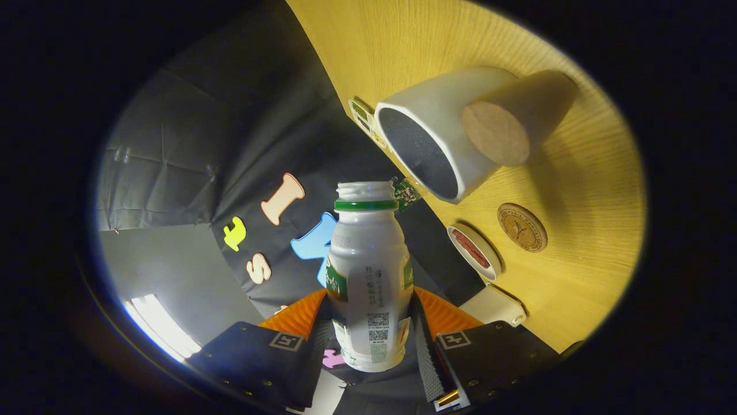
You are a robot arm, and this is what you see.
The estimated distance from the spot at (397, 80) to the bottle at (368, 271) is 10.1 inches.
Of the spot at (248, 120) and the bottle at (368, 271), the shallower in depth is the bottle at (368, 271).
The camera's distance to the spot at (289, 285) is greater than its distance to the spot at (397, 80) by 26.1 inches.
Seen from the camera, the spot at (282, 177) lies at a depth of 33.5 inches.
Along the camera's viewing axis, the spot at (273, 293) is 34.2 inches out.
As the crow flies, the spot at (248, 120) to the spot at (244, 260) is 35.4 inches.
